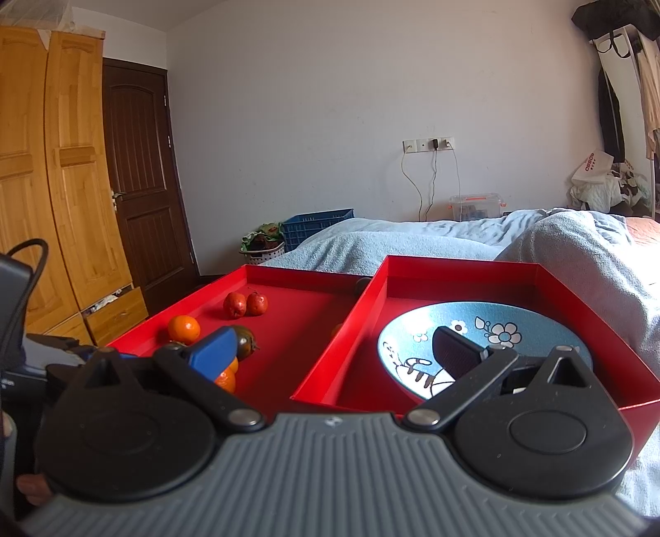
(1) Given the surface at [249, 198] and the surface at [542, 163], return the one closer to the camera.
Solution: Looking at the surface at [249, 198] and the surface at [542, 163], what sits nearer the lens is the surface at [542, 163].
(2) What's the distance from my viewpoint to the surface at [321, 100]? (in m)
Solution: The estimated depth of the surface at [321, 100] from the camera is 2.01 m.
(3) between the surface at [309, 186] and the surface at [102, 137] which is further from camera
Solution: Comparing how far the surface at [309, 186] and the surface at [102, 137] are from the camera, the farther is the surface at [309, 186].
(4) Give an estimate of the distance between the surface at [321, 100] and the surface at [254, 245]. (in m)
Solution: The surface at [321, 100] and the surface at [254, 245] are 1.14 m apart.
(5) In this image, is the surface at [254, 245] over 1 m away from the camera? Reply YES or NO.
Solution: YES
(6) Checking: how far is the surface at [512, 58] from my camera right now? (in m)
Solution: In camera coordinates, the surface at [512, 58] has a depth of 1.57 m.
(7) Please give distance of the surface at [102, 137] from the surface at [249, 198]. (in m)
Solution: The estimated distance from the surface at [249, 198] to the surface at [102, 137] is 1.29 m.
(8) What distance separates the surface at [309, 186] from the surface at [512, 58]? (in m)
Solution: The actual distance between the surface at [309, 186] and the surface at [512, 58] is close to 1.81 m.
